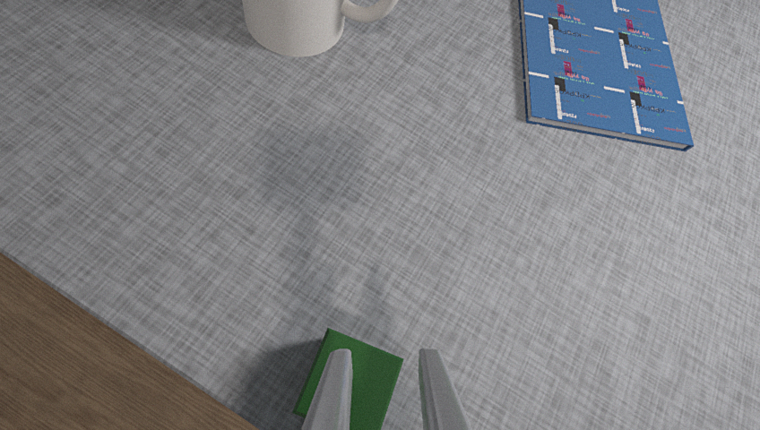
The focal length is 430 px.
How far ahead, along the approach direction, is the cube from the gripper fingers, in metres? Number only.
0.040
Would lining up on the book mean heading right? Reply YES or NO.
YES.
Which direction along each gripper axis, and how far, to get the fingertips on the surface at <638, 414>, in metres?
0.146 to the right, 0.123 down, 0.065 forward
